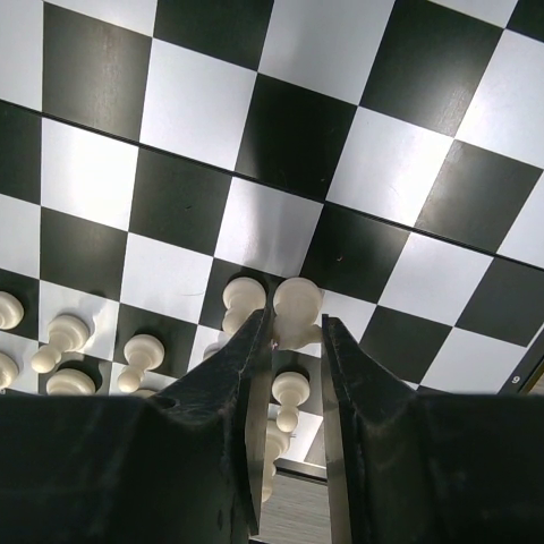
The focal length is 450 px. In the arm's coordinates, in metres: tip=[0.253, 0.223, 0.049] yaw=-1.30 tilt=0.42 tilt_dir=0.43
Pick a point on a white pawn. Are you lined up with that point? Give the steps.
White pawn: pixel (1, 311)
Spot straight below the gripper: (296, 325)
Offset right in the image ≈ -0.115 m
Offset up in the image ≈ -0.007 m, ignoring height (the point only appears above the landing spot because of the viewpoint)
Image right, in the arm's axes = (cos(yaw), sin(yaw)) = (cos(-1.30), sin(-1.30)) = (0.267, -0.964)
Image up, in the arm's axes = (-sin(yaw), cos(yaw)) = (0.964, 0.267)
Move = offset right × image right + offset up × image up = -0.115 × (0.267, -0.964) + (-0.007) × (0.964, 0.267) = (-0.037, 0.109) m
Goal = tip + move = (0.253, 0.223) + (-0.037, 0.109) = (0.216, 0.332) m
Distance to move = √((-0.037)² + 0.109²) = 0.115 m
Lined up (within 0.02 m)? 0.115 ≥ 0.02, so no
